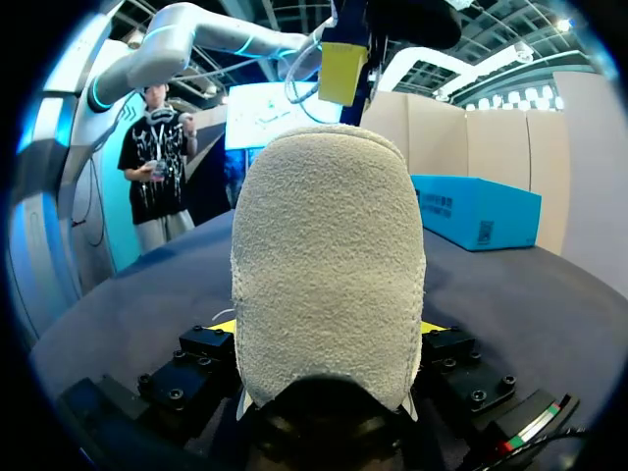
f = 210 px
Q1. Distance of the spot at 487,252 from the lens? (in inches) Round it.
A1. 13

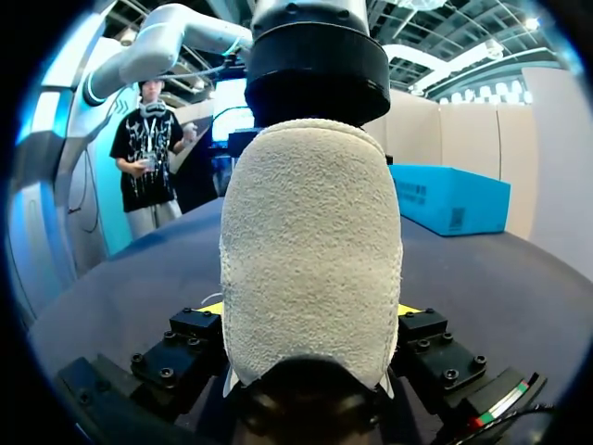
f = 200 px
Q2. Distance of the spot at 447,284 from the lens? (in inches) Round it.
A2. 7

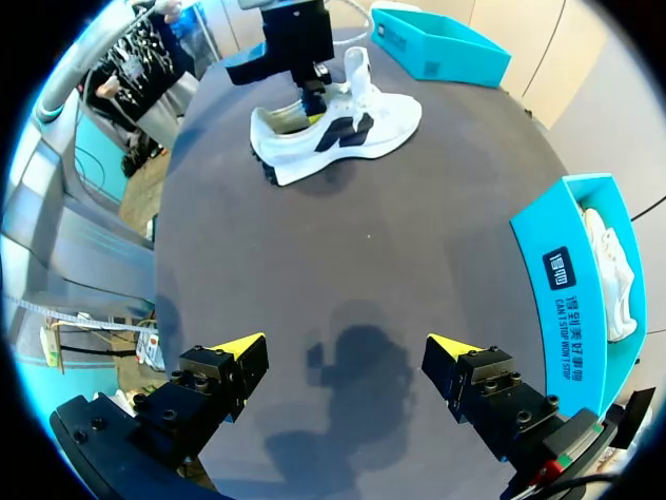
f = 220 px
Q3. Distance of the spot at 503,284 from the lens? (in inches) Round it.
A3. 10

